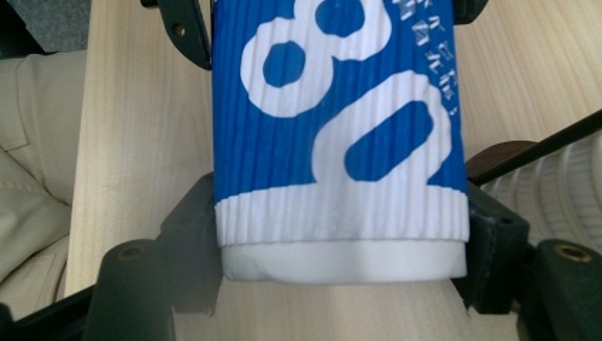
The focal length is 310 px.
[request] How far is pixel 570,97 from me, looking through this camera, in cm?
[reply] 22.1 cm, roughly.
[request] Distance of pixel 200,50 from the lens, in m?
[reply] Pixel 200,50 sits about 0.071 m away.
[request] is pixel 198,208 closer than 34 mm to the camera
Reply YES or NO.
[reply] NO.
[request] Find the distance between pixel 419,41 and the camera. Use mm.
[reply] 65 mm or so.
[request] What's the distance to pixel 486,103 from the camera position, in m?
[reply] Roughly 0.218 m from the viewpoint.
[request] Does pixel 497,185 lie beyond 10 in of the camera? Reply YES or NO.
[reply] NO.
